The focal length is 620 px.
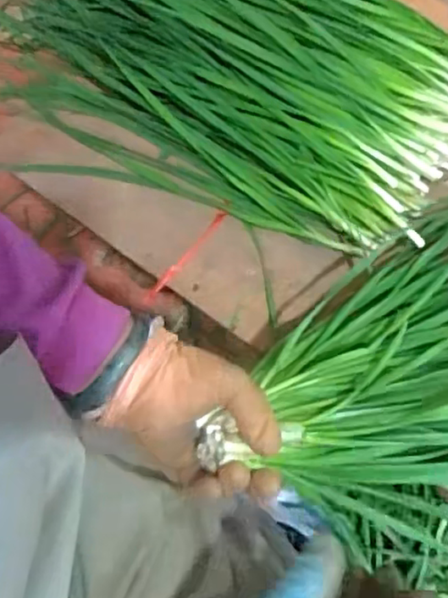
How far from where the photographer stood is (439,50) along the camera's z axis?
535 mm

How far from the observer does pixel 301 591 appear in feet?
1.094

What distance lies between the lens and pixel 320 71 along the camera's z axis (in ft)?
1.635

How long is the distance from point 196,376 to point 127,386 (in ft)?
0.140

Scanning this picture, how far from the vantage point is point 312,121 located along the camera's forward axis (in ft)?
1.624

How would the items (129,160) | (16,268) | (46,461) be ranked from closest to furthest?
1. (46,461)
2. (16,268)
3. (129,160)

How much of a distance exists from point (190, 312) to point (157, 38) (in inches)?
9.57

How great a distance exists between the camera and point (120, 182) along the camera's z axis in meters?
0.548

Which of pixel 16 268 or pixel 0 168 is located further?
pixel 0 168

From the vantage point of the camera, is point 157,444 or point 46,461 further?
point 157,444

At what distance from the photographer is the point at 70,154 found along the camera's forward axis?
0.554 meters

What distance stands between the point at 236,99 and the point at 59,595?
36.8 cm

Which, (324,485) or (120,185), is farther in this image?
(120,185)

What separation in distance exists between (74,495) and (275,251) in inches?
10.14

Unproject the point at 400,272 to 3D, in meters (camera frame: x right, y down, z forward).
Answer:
(0.136, -0.020, 0.467)

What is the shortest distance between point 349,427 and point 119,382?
149 mm

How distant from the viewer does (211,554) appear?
416 mm

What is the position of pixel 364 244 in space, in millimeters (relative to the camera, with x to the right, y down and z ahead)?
(116, -45, 502)

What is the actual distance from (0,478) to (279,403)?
7.19 inches

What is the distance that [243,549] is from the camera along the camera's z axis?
1.447 feet

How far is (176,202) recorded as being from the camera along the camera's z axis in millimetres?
541

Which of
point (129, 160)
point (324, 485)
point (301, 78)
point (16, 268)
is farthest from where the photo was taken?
point (129, 160)

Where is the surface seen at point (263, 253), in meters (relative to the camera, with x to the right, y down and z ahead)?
(0.034, -0.039, 0.525)
